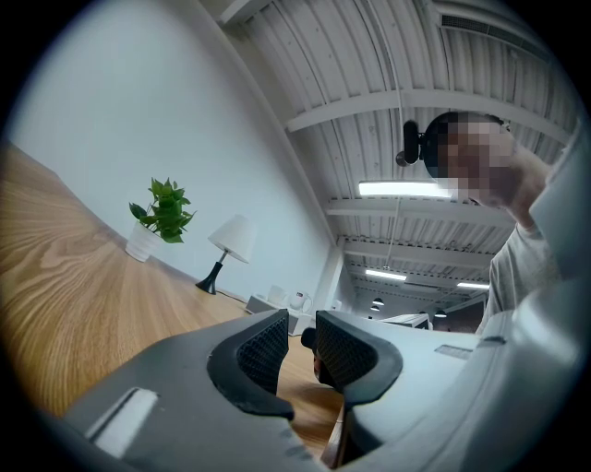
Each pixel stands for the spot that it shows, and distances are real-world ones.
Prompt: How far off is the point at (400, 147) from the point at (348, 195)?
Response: About 1.25 m.

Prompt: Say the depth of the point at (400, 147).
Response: About 1.48 m.

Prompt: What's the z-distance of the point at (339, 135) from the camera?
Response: About 1.70 m.

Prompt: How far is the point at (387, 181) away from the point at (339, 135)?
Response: About 0.95 m.

